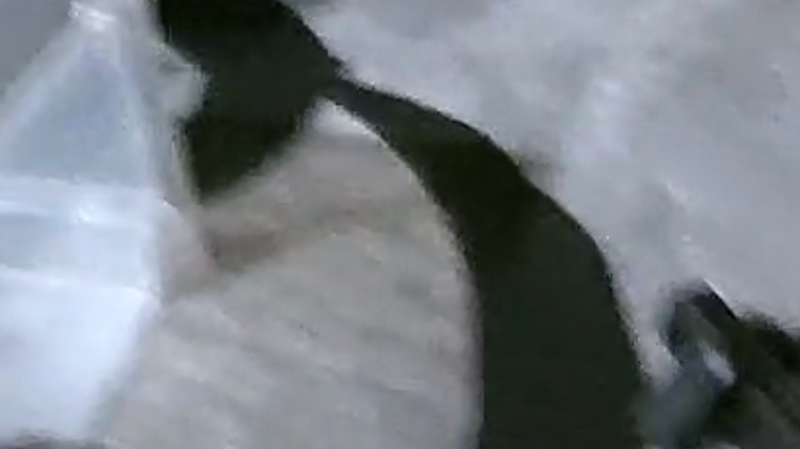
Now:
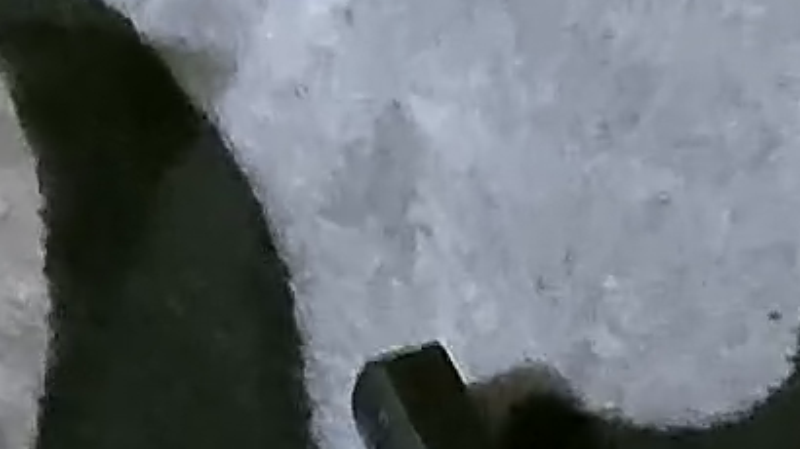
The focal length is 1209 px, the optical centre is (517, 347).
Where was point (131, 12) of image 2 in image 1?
[494, 137]
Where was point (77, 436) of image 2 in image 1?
[499, 349]
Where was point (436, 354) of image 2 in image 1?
[711, 293]
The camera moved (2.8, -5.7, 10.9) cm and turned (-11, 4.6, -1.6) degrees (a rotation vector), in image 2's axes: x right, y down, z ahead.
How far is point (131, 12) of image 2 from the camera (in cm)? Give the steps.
Match in image 1: (494, 137)
Lens distortion: too large to triangulate
Estimated depth ≈ 16.2 cm
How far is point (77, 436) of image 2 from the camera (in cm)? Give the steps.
Match in image 1: (499, 349)
Lens distortion: too large to triangulate
Estimated depth ≈ 13.2 cm
